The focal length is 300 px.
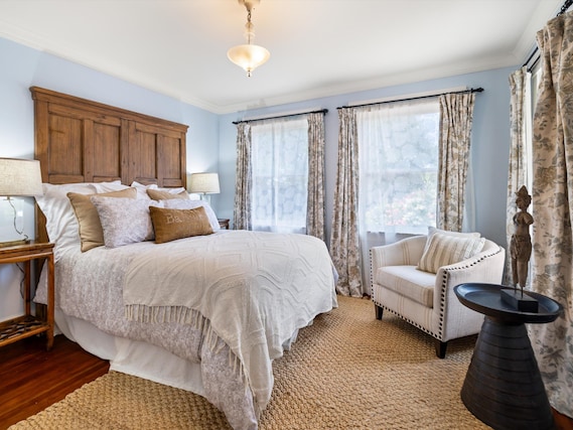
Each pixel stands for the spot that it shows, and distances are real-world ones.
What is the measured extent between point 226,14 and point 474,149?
2753 millimetres

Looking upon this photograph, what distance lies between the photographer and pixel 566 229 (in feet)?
5.66

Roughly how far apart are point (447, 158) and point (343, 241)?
1438 millimetres

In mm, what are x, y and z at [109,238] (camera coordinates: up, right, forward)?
(-175, -1340, 2231)

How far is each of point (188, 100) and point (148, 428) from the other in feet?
12.4

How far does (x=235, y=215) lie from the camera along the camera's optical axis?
14.7 feet

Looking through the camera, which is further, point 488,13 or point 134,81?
point 134,81

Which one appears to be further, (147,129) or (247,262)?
(147,129)

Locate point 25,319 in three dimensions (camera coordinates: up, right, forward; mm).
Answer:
(-842, -2100, 2349)

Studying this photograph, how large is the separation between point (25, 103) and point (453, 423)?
12.2 feet

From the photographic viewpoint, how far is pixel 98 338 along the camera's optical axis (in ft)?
7.00

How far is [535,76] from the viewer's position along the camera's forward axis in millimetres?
2765

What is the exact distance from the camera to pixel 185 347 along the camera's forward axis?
1.65 m

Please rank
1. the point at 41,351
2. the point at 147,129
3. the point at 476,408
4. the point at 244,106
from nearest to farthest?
the point at 476,408 → the point at 41,351 → the point at 147,129 → the point at 244,106

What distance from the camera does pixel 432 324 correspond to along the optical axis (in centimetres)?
223

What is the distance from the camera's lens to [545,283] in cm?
182

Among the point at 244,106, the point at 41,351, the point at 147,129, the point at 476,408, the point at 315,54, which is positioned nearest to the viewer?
the point at 476,408

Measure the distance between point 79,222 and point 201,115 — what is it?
260 cm

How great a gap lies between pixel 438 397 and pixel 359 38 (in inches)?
108

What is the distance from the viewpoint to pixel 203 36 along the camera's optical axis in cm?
256

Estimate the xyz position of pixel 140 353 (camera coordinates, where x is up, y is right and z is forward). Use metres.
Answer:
(-0.90, -0.94, 1.92)

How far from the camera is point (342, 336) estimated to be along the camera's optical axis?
2.52 metres

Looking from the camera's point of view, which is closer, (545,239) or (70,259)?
(545,239)
